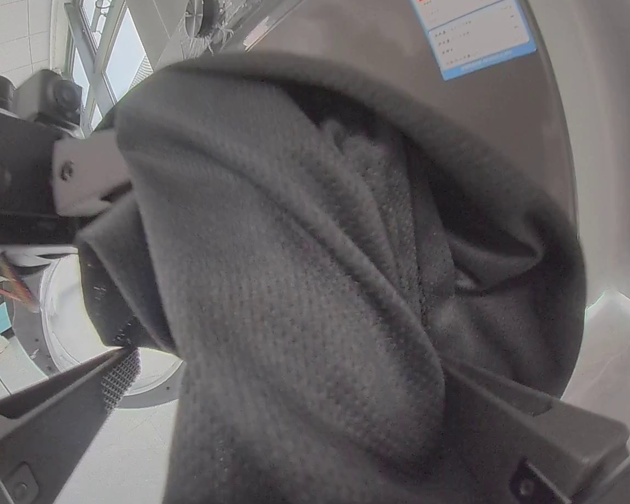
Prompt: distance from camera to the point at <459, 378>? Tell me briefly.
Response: Estimated at 79 millimetres.

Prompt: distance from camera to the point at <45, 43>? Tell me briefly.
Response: Estimated at 1732 millimetres.

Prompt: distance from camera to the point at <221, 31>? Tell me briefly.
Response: Estimated at 250 millimetres.

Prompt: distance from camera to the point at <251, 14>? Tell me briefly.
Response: Estimated at 220 millimetres.

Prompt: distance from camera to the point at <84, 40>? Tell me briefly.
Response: Estimated at 1686 millimetres.

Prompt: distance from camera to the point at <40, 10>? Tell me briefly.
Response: Estimated at 1292 millimetres.

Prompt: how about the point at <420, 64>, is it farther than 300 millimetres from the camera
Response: no

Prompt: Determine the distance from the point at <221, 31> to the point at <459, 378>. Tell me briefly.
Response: Approximately 362 millimetres.

